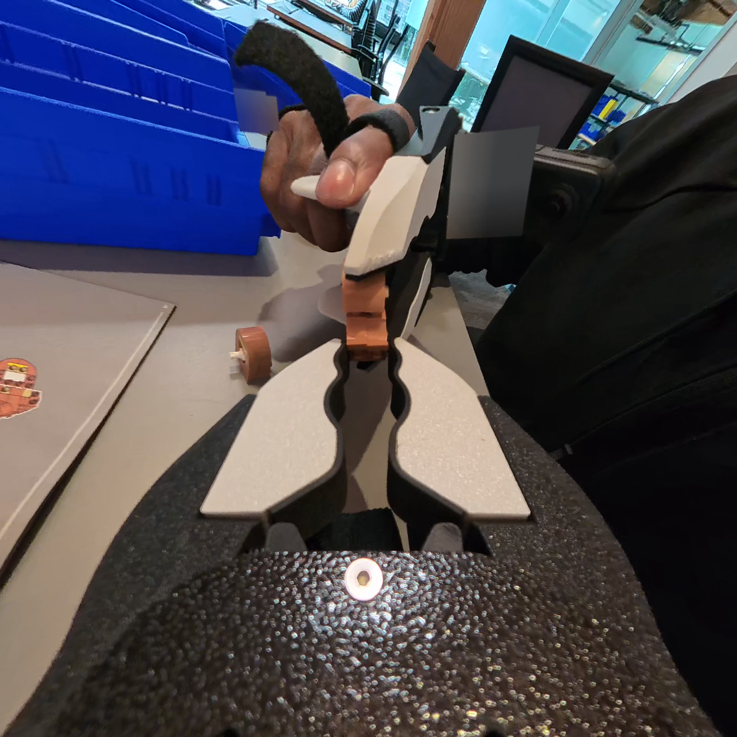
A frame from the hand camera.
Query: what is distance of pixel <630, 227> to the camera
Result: 0.262 m.
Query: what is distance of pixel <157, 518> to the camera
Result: 0.061 m.
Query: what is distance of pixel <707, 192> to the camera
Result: 0.228 m.
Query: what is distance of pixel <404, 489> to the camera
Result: 0.069 m.
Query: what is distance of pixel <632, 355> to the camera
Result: 0.228 m.
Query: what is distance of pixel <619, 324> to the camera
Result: 0.246 m.
